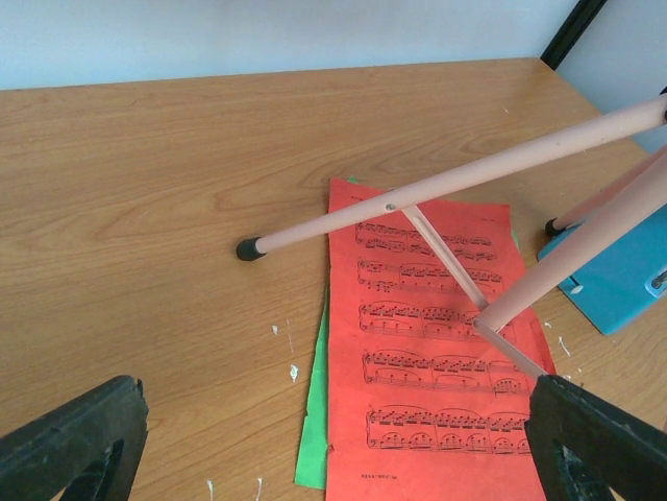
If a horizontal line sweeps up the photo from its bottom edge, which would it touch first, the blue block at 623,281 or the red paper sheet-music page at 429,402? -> the red paper sheet-music page
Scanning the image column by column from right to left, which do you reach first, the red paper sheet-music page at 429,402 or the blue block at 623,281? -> the blue block
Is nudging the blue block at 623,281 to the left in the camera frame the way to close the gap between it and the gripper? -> yes
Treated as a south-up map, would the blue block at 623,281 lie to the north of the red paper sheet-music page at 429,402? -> no
